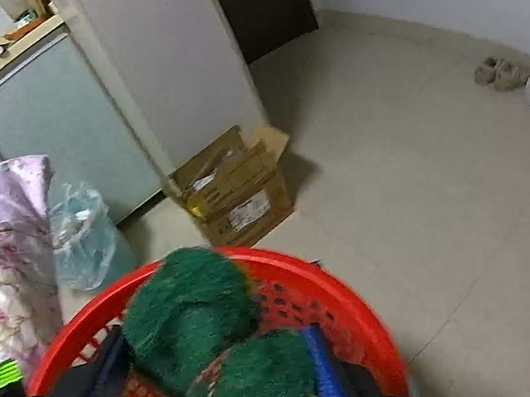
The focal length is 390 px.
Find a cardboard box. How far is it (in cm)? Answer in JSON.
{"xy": [235, 193], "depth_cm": 100.4}
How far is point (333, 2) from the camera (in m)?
1.837
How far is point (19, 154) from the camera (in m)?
1.053
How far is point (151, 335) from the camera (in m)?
0.103
